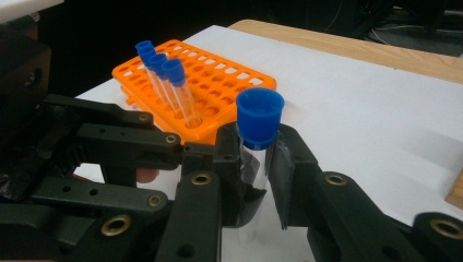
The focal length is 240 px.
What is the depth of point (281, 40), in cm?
48.1
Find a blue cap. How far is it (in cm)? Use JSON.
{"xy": [260, 117], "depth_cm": 6.6}
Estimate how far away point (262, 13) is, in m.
1.47
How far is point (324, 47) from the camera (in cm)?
42.9
